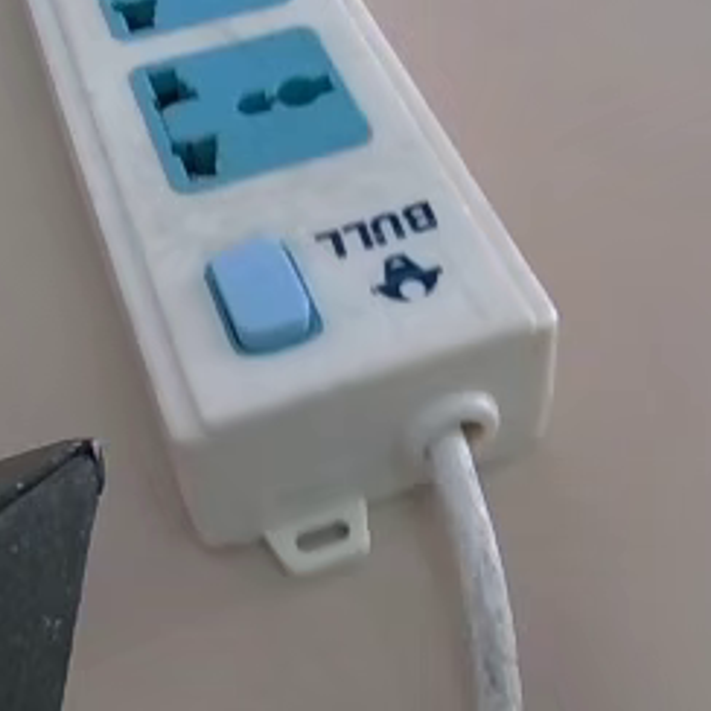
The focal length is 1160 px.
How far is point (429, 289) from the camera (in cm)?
15.1
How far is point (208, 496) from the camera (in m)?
0.15
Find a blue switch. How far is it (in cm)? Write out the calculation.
Location: (260, 289)
Endpoints: (223, 314), (300, 279)
Span in pixels = sqrt((300 - 223)**2 + (314 - 279)**2) = 85 px
Real span ~ 1.1 cm
Depth = focal length * real span / span in pixels = 1160 * 1.1 / 85 = 15.0 cm
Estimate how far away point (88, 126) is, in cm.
17.8
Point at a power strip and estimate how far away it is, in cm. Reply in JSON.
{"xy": [330, 301], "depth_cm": 15.1}
